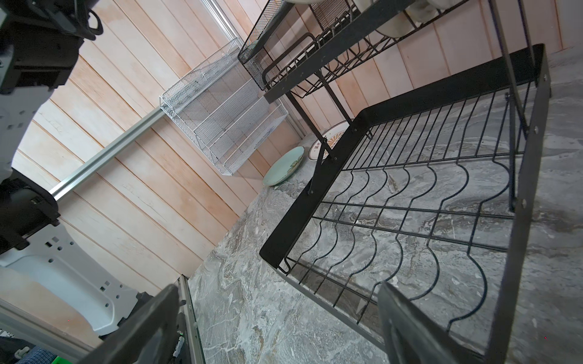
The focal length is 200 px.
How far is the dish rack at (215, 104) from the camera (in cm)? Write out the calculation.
True span ≈ 29.0 cm
Opposite edges: (190, 139), (256, 85)
Apparent span = √((256 - 190)² + (139 - 85)²) = 85 px
Depth = focal length × true span / apparent span = 200 × 29.0 / 85 = 68.2 cm
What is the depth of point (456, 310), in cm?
19.6
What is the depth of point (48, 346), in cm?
52.5
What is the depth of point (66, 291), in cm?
31.2
